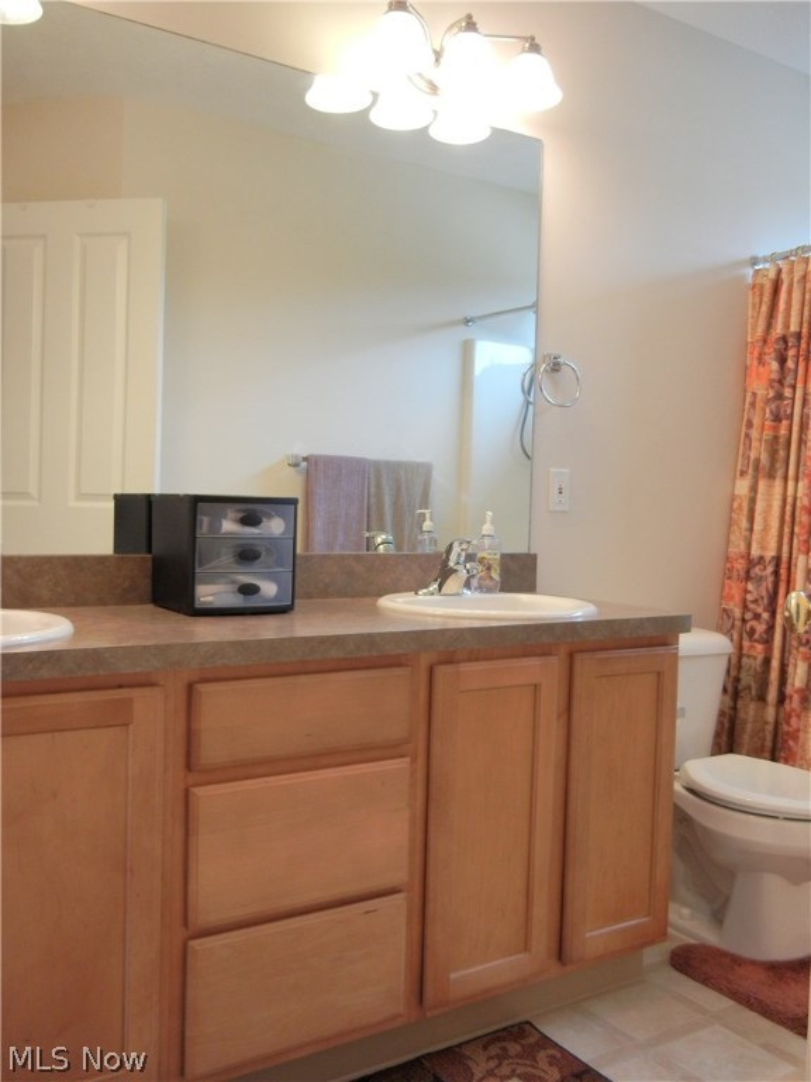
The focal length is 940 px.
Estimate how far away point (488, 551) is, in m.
2.179
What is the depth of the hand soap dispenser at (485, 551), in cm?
220.6
